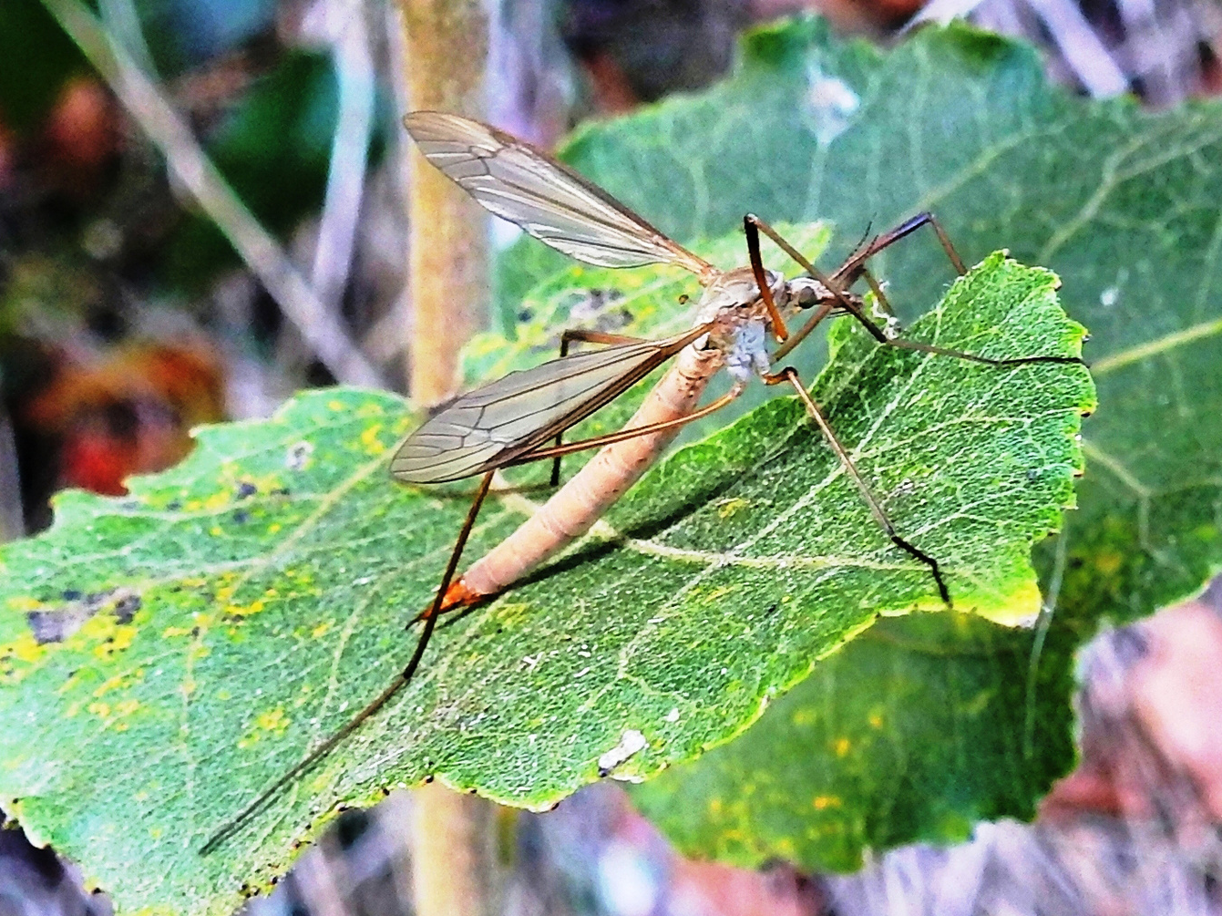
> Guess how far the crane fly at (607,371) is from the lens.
4.2 in
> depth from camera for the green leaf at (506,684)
3.5 in
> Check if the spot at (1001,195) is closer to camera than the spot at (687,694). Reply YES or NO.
NO
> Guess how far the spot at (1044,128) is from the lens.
5.0 in
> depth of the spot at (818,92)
5.2 in
